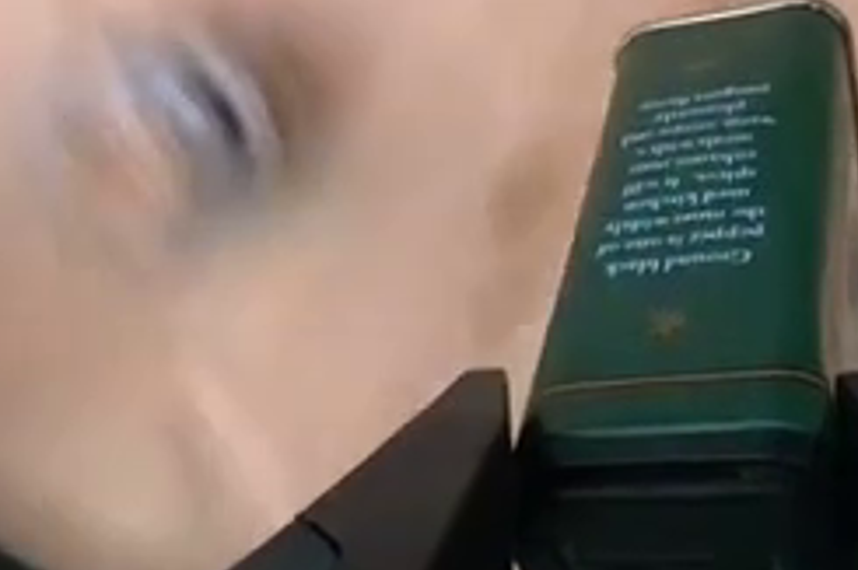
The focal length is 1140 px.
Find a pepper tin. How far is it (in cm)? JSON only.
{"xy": [705, 264], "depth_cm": 10.8}
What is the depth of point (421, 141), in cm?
24.4
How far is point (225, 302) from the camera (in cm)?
26.0
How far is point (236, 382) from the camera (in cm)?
26.7
